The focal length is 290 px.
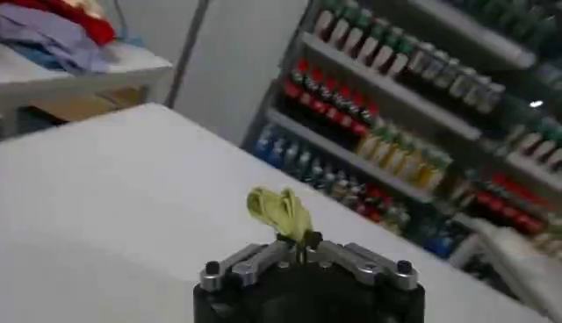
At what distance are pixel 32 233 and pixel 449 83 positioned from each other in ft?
4.762

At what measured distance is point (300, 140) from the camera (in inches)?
62.25

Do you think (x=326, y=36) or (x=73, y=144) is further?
(x=326, y=36)

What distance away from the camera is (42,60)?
54.7 cm

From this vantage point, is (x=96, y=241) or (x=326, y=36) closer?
(x=96, y=241)

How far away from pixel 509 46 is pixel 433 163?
567 mm

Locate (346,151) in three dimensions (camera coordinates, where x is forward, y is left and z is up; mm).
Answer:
(1351, -300, 64)

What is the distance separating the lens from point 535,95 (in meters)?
1.129

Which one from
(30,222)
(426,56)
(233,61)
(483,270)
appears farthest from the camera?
(233,61)

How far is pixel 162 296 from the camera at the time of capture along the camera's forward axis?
11.54 inches

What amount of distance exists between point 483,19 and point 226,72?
1.400 m

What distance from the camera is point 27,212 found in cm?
29.8

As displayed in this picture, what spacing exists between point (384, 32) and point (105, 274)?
4.340 feet

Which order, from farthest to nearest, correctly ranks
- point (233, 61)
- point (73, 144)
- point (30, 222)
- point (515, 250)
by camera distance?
point (233, 61)
point (515, 250)
point (73, 144)
point (30, 222)

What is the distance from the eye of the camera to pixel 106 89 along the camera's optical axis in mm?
717

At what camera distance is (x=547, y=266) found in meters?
1.003

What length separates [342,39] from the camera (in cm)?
125.6

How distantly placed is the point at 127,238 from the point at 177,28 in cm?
186.4

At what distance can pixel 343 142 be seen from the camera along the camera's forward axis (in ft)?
4.549

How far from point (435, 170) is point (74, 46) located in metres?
1.416

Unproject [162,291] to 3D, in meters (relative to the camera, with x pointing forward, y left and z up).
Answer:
(0.297, 0.123, -0.130)

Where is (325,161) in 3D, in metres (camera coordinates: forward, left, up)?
(1.570, -0.235, 0.018)
